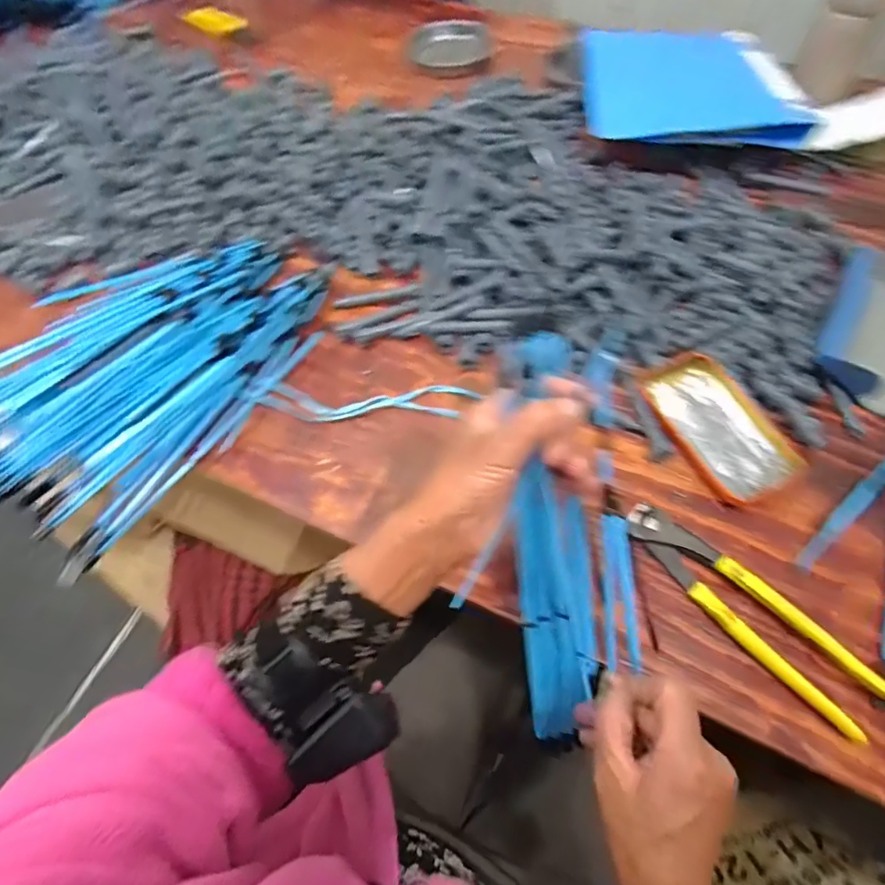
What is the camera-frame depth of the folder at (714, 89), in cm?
70.8
